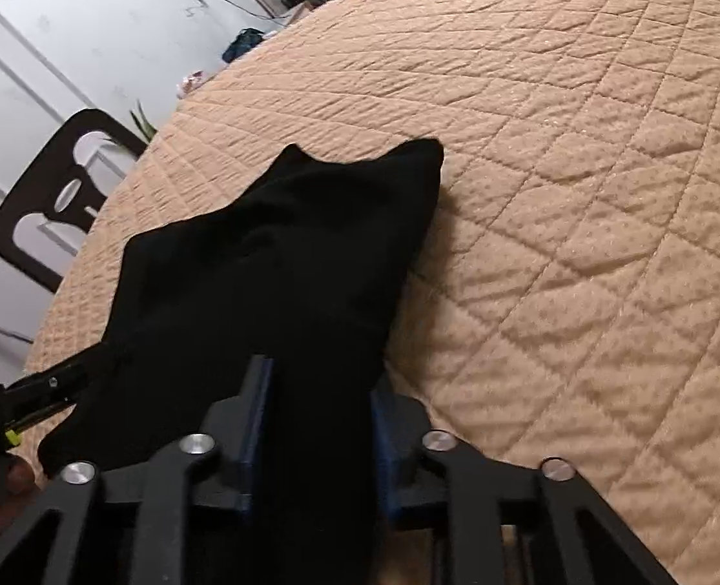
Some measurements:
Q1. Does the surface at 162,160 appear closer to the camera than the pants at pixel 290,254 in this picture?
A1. no

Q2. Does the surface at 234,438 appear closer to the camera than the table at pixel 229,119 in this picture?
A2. yes

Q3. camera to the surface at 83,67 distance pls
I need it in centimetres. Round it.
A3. Somewhere near 135 cm.

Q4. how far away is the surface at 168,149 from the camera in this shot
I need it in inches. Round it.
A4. About 20 in.

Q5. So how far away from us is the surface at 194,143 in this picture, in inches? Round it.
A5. Somewhere near 17 in.

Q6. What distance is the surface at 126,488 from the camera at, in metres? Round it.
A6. Maybe 0.07 m.

